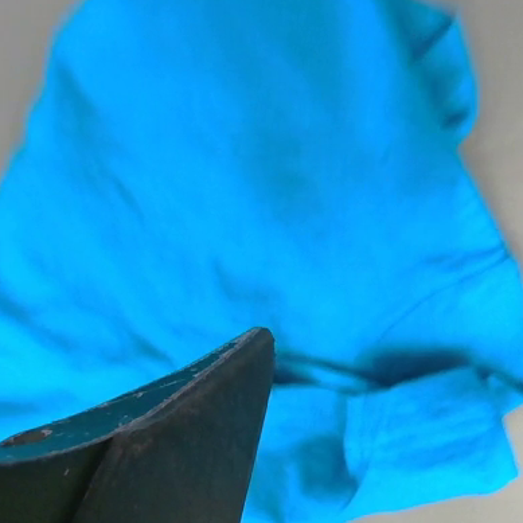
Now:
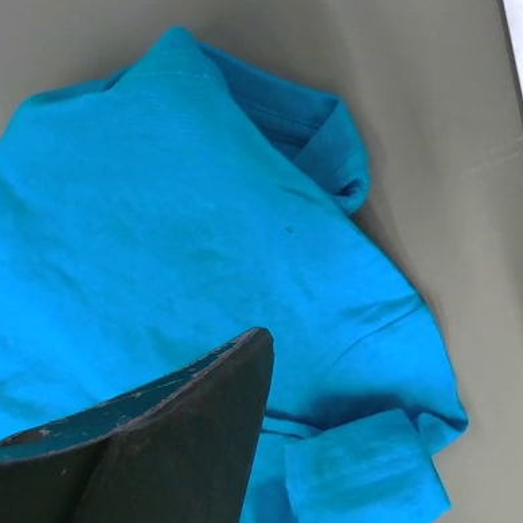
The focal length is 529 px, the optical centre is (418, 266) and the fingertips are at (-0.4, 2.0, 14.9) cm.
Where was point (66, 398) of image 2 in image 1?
[111, 336]
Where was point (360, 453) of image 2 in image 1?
[425, 413]
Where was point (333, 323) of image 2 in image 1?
[409, 271]
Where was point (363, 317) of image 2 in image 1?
[443, 267]
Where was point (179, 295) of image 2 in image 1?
[250, 224]
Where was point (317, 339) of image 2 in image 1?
[390, 288]
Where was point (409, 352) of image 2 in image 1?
[485, 309]
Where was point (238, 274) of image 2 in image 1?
[318, 207]
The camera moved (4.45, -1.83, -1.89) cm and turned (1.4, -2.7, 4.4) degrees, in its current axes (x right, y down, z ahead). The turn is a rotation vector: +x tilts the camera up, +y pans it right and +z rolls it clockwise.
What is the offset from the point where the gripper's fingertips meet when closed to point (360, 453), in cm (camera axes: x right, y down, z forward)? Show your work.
Same point in image 1: (425, 413)
Lens distortion: small
With the camera's turn undone = (425, 413) rotated by (-1.4, 2.7, -4.4) degrees = (462, 425)
Parallax in x = 462 - 360 = 102 px
Pixels from centre = 462 - 418 = 44 px
Depth = (focal length · move right - pixels from centre · move ahead) / parallax = (529 · 4.45 - 44 · (-1.89)) / 102 = (2354.05 - (-83.16)) / 102 = 2437.21 / 102 = 23.9 cm
Right of the camera = (x - centre x) · depth / focal length = (360 - 418) · 23.9 / 529 = -2.6 cm
Down from the camera = (y - centre y) · depth / focal length = (453 - 266) · 23.9 / 529 = 8.4 cm
From the fingertips = (right, down, depth) - fingertips = (-2.6, 8.4, 23.9) - (-0.4, 2.0, 14.9) = (-2.2, 6.4, 9.0) cm
Between the fingers? no
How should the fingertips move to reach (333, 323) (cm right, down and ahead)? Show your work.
Same point in image 1: (409, 271)
Lens distortion: small
With the camera's turn undone = (409, 271) rotated by (-1.4, 2.7, -4.4) degrees = (435, 284)
Parallax in x = 435 - 333 = 102 px
Pixels from centre = 435 - 418 = 17 px
Depth = (focal length · move right - pixels from centre · move ahead) / parallax = (529 · 4.45 - 17 · (-1.89)) / 102 = (2354.05 - (-32.13)) / 102 = 2386.18 / 102 = 23.4 cm
Right of the camera = (x - centre x) · depth / focal length = (333 - 418) · 23.4 / 529 = -3.8 cm
Down from the camera = (y - centre y) · depth / focal length = (323 - 266) · 23.4 / 529 = 2.5 cm
From the fingertips = (right, down, depth) - fingertips = (-3.8, 2.5, 23.4) - (-0.4, 2.0, 14.9) = (-3.4, 0.5, 8.5) cm
Between the fingers? no
